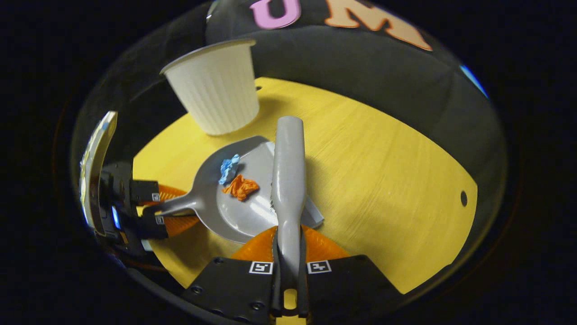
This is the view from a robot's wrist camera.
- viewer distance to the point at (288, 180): 13 cm
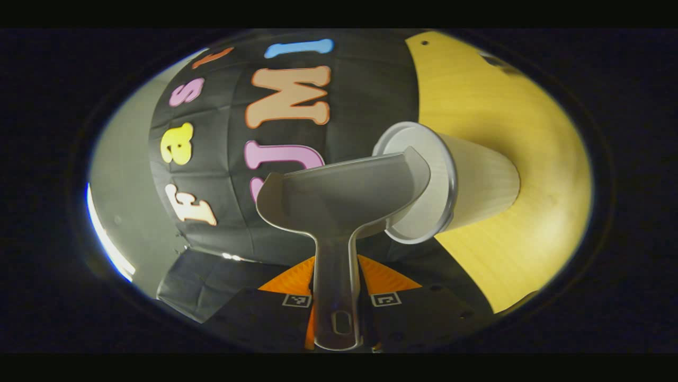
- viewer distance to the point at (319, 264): 10 cm
